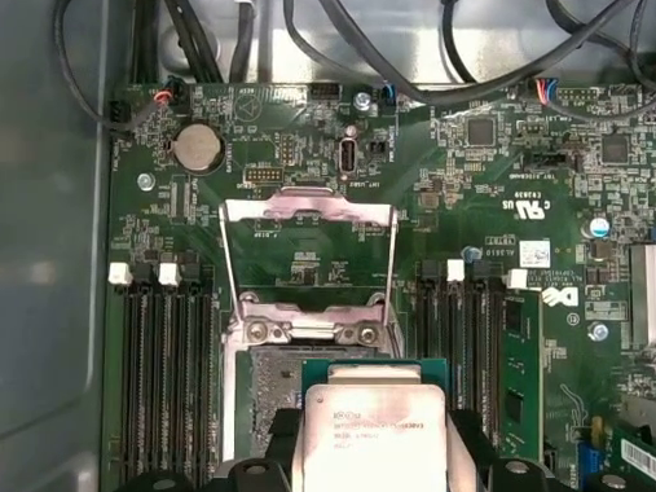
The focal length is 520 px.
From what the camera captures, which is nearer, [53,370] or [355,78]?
[53,370]

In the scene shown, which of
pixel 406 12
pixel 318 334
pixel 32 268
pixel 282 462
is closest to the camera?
pixel 282 462

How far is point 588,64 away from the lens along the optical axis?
229 millimetres

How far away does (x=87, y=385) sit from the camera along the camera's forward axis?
0.707ft

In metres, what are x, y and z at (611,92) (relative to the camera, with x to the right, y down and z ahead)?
(0.124, -0.067, 0.217)

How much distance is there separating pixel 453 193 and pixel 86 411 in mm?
178

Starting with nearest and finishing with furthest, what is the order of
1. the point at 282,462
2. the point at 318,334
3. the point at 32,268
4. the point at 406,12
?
1. the point at 282,462
2. the point at 32,268
3. the point at 318,334
4. the point at 406,12

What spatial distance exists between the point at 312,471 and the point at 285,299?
0.264 feet

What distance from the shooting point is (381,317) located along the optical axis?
8.38 inches

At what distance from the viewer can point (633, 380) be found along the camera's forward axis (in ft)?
0.697

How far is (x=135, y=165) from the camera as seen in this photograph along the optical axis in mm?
227

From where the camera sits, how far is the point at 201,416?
0.218 meters

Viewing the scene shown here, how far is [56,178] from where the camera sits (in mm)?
192

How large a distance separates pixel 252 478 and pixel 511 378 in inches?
5.03

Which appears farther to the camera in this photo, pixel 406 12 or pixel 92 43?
pixel 406 12

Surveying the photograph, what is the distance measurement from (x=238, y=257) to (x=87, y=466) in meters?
0.107

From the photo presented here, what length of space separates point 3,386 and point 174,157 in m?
0.106

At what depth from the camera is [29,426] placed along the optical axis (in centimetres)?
17.9

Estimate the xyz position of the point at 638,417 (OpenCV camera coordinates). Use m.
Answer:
(0.111, 0.061, 0.180)

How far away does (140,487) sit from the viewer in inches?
4.16

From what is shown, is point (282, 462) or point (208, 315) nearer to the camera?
point (282, 462)

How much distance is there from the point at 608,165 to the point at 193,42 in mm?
195

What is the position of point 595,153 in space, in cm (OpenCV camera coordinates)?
(11.6, -4.0, 21.7)
